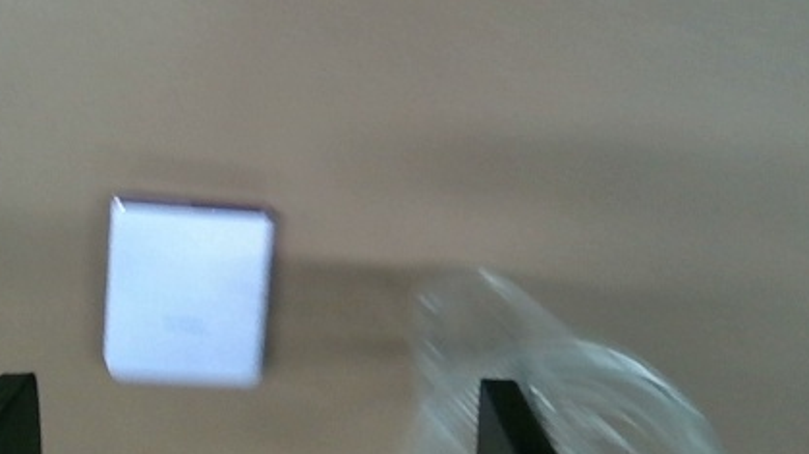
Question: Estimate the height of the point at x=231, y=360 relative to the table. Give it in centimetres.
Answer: 1.8cm.

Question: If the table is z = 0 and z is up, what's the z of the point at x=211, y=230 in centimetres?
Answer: 1.5cm.

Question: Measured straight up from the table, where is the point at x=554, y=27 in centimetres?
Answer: 0.0cm.

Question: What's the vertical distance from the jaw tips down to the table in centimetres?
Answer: 20.7cm.

